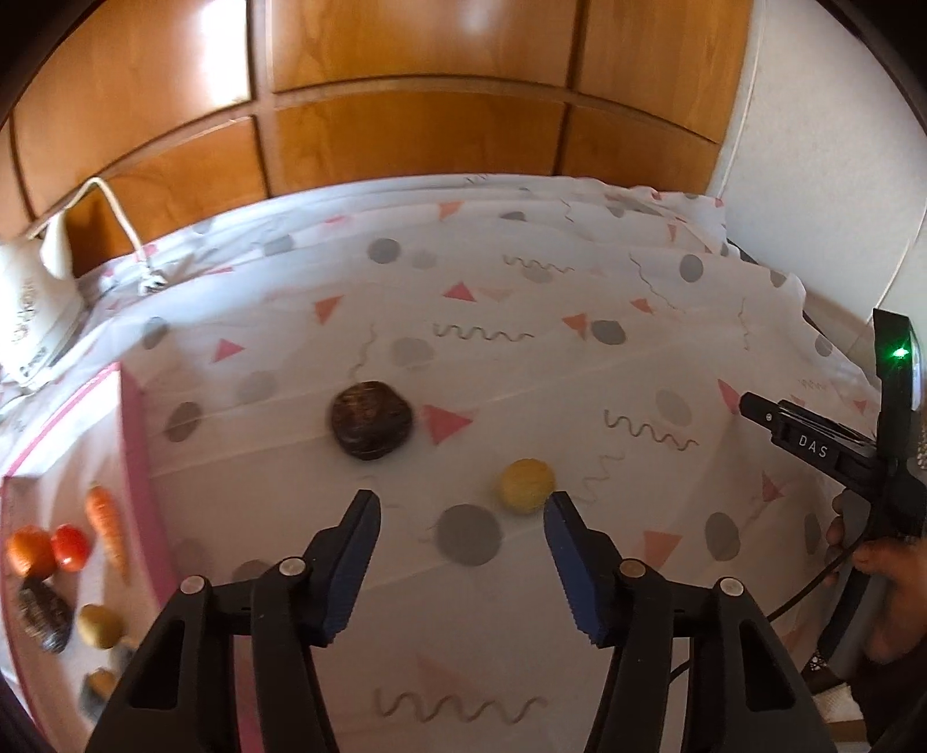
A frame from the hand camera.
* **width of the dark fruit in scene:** 40 millimetres
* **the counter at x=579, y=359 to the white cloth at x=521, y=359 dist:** 41 millimetres
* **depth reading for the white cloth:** 226 millimetres
